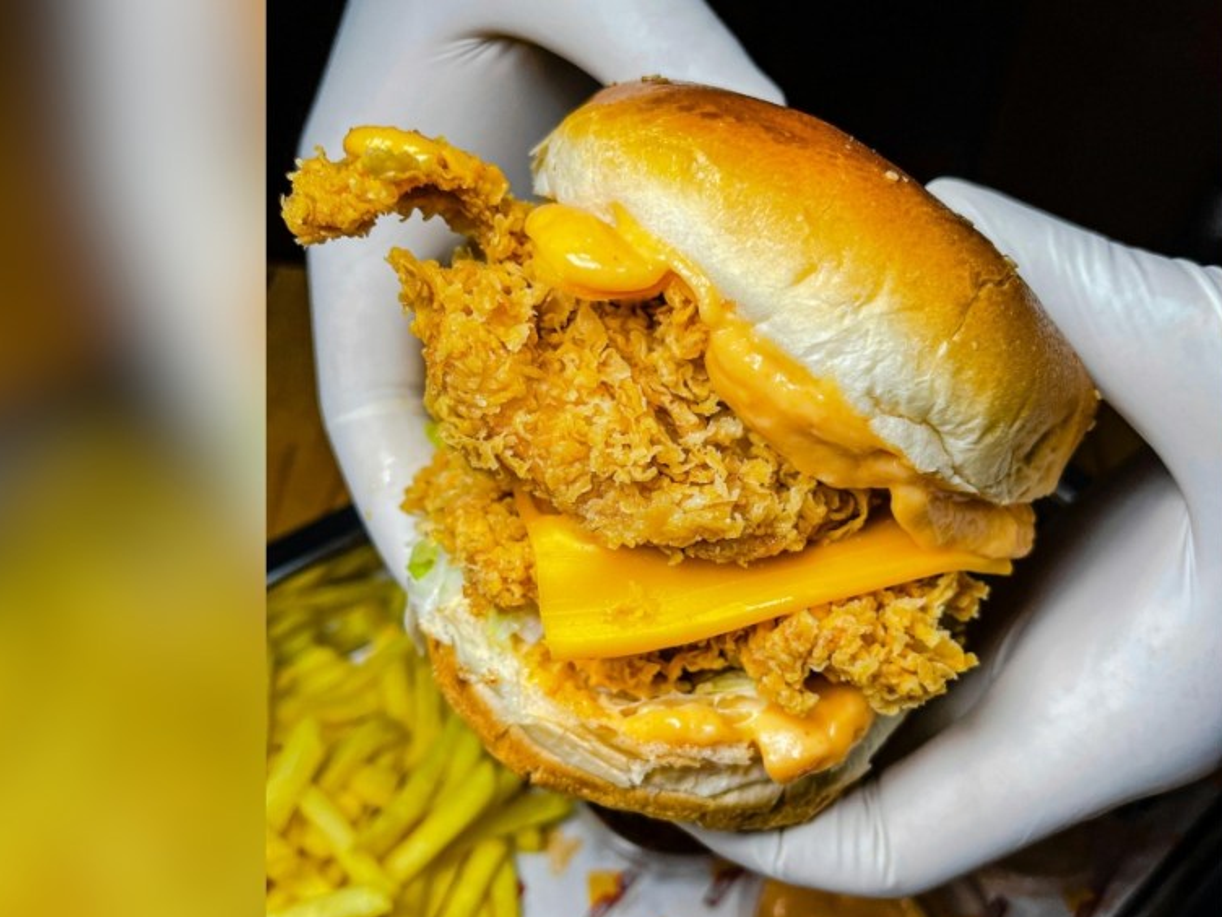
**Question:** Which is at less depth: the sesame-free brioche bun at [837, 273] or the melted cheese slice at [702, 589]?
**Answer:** The sesame-free brioche bun is nearer the lens.

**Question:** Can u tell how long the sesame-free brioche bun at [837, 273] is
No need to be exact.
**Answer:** Around 97 mm long.

